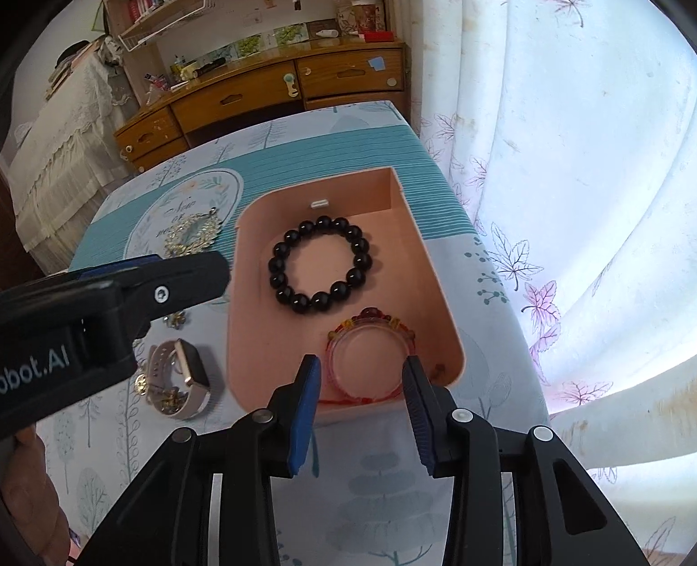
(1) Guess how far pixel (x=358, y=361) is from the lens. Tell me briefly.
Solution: Measured from the camera, pixel (x=358, y=361) is 0.177 meters away.
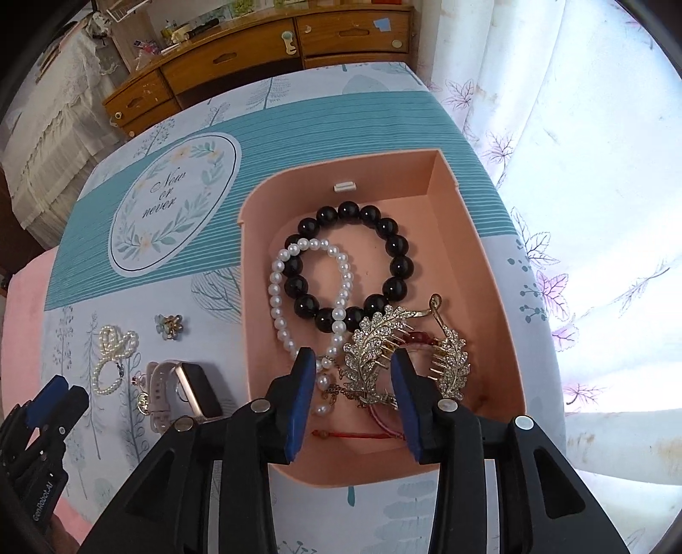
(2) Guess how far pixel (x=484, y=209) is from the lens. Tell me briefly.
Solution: Measured from the camera, pixel (x=484, y=209) is 0.188 meters away.
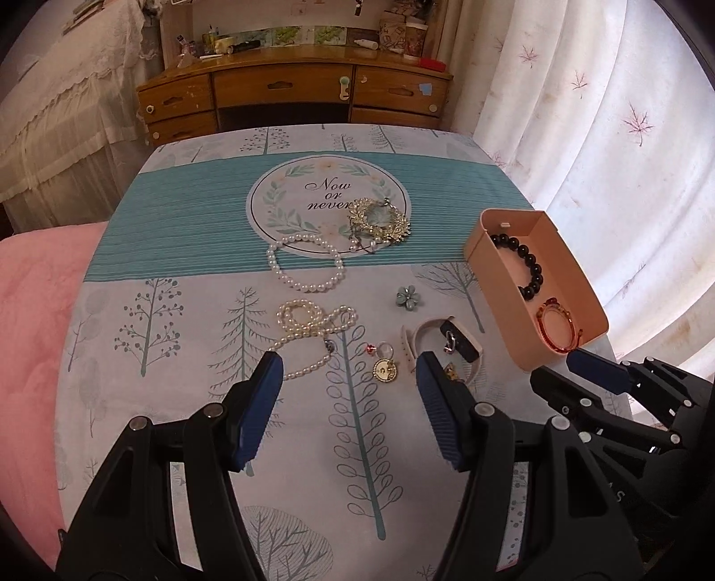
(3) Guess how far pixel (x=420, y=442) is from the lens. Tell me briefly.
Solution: Measured from the camera, pixel (x=420, y=442) is 0.178 meters away.
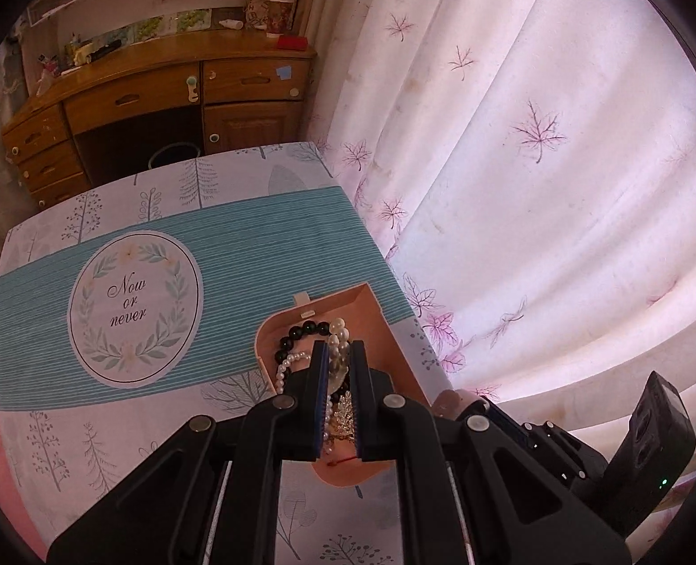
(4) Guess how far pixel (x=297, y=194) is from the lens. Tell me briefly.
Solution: Measured from the camera, pixel (x=297, y=194) is 0.389 meters away.
